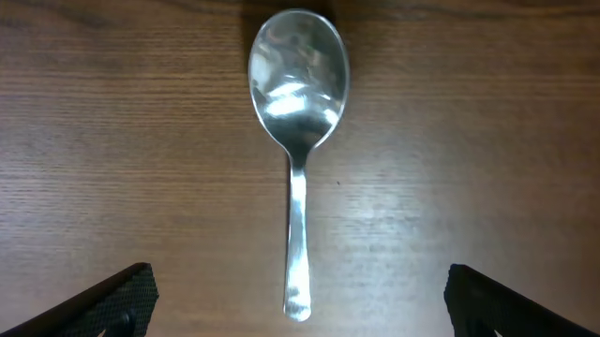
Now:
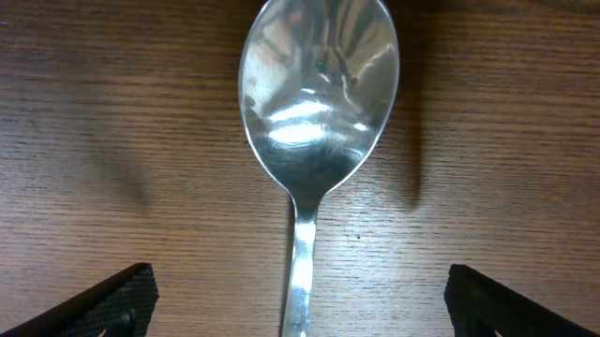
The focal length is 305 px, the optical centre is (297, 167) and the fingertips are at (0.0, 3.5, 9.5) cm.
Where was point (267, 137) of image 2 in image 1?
[268, 107]
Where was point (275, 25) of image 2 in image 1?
[266, 44]
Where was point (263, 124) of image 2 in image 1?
[265, 98]
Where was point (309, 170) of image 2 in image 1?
[299, 132]
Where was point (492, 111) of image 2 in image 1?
[424, 86]
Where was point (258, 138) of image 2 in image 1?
[262, 108]
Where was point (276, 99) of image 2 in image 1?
[272, 82]
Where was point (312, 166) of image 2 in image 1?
[299, 129]
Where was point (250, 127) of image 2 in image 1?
[256, 101]
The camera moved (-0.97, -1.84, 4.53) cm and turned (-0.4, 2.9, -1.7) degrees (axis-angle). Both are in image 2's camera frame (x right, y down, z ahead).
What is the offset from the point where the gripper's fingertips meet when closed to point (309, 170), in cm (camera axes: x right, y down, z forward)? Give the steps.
In image 1: (299, 132)
Lens distortion: small
With the camera's turn undone = (299, 132) rotated by (0.4, -2.9, 1.7) degrees = (285, 130)
Disparity in y = 130 - 170 = -40 px
Pixels from centre = 130 - 167 = -37 px
Depth = (focal length × move down - pixels from centre × move ahead) / disparity = (305 × (-1.84) - (-37) × 4.53) / (-40) = (-561.2 - (-167.61)) / (-40) = -393.59 / (-40) = 9.8 cm
Right of the camera = (x - centre x) × depth / focal length = (309 - 297) × 9.8 / 305 = 0.4 cm
Down from the camera = (y - centre y) × depth / focal length = (170 - 167) × 9.8 / 305 = 0.1 cm
Offset = (right, down, depth) - fingertips = (0.4, 0.1, 9.8) - (0.0, 3.5, 9.5) = (0.4, -3.4, 0.3) cm
Is that point where the fingertips would close? no
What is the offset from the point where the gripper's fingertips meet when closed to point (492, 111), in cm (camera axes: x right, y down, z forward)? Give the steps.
In image 1: (424, 86)
Lens distortion: small
With the camera's turn undone = (424, 86) rotated by (0.4, -2.9, 1.7) degrees = (409, 89)
Disparity in x = 409 - 492 = -83 px
Pixels from centre = 409 - 297 = 112 px
Depth = (focal length × move right - pixels from centre × move ahead) / disparity = (305 × (-0.97) - 112 × 4.53) / (-83) = (-295.85 - 507.36) / (-83) = -803.21 / (-83) = 9.7 cm
Right of the camera = (x - centre x) × depth / focal length = (492 - 297) × 9.7 / 305 = 6.2 cm
Down from the camera = (y - centre y) × depth / focal length = (111 - 167) × 9.7 / 305 = -1.8 cm
Offset = (right, down, depth) - fingertips = (6.2, -1.8, 9.7) - (0.0, 3.5, 9.5) = (6.2, -5.3, 0.2) cm
Is that point where the fingertips would close? no
